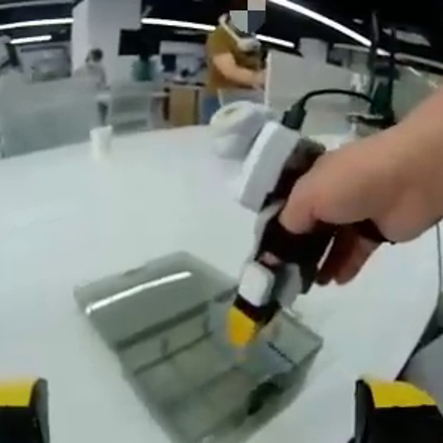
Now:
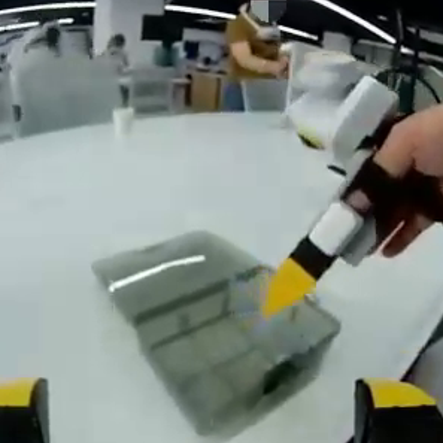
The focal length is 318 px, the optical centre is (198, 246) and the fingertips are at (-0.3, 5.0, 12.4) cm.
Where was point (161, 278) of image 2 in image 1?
[140, 299]
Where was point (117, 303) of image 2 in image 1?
[97, 328]
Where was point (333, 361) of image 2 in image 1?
[317, 377]
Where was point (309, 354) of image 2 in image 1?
[292, 372]
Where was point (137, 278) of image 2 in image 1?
[115, 299]
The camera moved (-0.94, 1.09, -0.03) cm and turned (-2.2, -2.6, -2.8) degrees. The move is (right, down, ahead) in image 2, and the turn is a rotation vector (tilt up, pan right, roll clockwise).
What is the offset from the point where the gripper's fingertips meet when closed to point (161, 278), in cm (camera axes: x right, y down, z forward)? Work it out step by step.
In image 1: (140, 299)
Lens distortion: small
Corrected for the turn = (140, 299) rotated by (2.2, 2.6, 2.8) degrees = (153, 284)
Parallax in x = 153 − 161 = -8 px, too small to triangulate
Estimated depth ≈ 36.0 cm
Right of the camera = (x − centre x) × depth ÷ focal length = (161 − 198) × 36.0 ÷ 318 = -4.2 cm
Down from the camera = (y − centre y) × depth ÷ focal length = (278 − 246) × 36.0 ÷ 318 = 3.6 cm
Offset = (right, down, depth) − fingertips = (-4.2, 3.6, 36.0) − (-0.3, 5.0, 12.4) = (-3.9, -1.4, 23.6) cm
Between the fingers? no
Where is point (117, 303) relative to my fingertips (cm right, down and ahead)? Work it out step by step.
In image 1: (97, 328)
Lens distortion: small
Corrected for the turn = (97, 328) rotated by (2.2, 2.6, 2.8) degrees = (110, 310)
Parallax in x = 110 − 117 = -7 px, too small to triangulate
Estimated depth ≈ 30.7 cm
Right of the camera ≈ -8.2 cm
Down from the camera ≈ 5.7 cm
Offset = (right, down, depth) − fingertips = (-8.2, 5.7, 30.7) − (-0.3, 5.0, 12.4) = (-7.9, 0.7, 18.3) cm
Between the fingers? no
